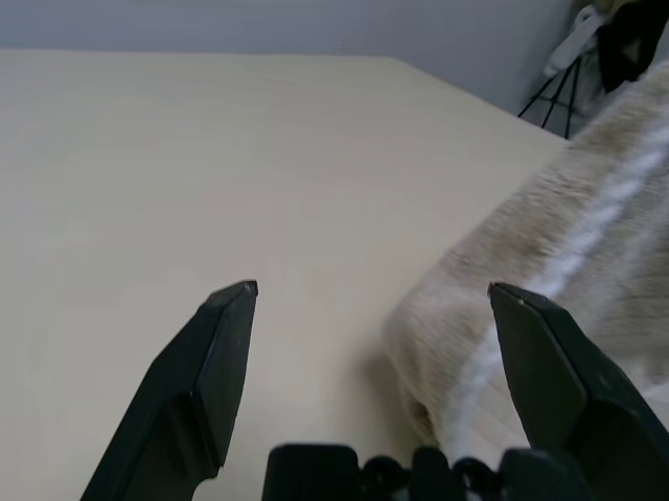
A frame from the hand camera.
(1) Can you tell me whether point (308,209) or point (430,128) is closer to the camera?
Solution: Point (308,209)
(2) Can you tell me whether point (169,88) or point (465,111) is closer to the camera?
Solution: Point (169,88)
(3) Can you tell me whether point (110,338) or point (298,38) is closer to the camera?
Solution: Point (110,338)
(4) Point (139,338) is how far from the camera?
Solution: About 27.3cm
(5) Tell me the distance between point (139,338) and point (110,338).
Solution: About 1.8cm
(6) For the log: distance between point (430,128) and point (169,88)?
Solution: About 43.4cm
